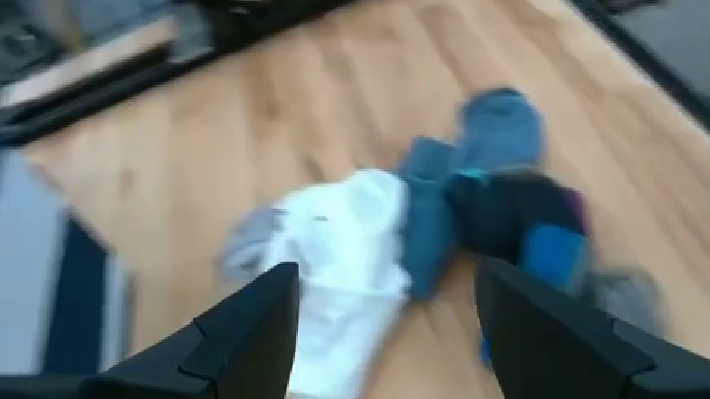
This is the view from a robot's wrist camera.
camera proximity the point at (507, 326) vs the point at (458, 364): the point at (507, 326)
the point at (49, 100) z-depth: 67.0cm
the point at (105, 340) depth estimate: 38.0cm
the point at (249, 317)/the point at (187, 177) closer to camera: the point at (249, 317)
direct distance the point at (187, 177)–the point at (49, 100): 32.1cm
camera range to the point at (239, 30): 61.4cm
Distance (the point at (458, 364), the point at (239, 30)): 49.3cm
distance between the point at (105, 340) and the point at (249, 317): 37.0cm
